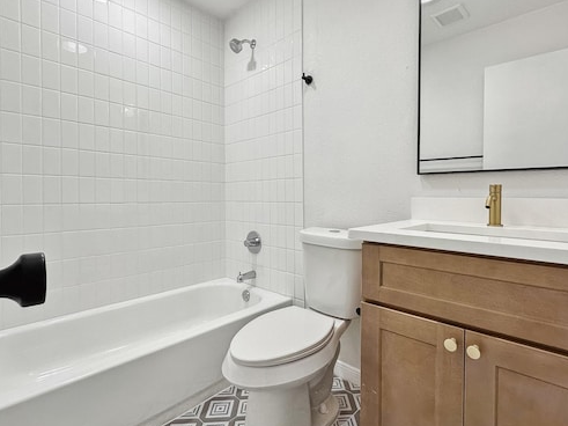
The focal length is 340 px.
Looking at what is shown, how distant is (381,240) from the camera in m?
1.05

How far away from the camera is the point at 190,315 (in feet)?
7.51

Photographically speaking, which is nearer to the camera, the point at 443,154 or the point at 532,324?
the point at 532,324

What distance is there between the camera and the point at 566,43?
1.09 m

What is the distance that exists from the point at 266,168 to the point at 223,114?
24.9 inches

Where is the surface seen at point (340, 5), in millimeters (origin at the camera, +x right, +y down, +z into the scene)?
(302, -1098, 1724)

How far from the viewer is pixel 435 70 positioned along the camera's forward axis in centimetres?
139

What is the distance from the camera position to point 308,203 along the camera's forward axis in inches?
76.8

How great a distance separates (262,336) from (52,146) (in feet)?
4.65

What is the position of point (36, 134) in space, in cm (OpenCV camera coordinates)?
(-120, -38, 171)

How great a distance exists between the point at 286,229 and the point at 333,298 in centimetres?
67

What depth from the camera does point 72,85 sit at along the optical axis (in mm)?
1805

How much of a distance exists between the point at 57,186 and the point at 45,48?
27.1 inches

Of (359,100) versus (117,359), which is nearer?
(117,359)

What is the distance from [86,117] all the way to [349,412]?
6.59 ft

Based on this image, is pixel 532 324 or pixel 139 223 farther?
pixel 139 223

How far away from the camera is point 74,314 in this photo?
1860mm

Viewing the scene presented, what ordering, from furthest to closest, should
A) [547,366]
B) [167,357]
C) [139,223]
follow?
[139,223] → [167,357] → [547,366]

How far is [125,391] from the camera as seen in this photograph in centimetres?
142

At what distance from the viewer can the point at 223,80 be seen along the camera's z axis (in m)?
2.48

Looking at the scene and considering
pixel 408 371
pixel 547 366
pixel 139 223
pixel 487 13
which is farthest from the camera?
pixel 139 223

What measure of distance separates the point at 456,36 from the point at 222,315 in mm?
2087

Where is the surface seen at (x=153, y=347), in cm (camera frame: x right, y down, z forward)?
(-55, 57, 150)
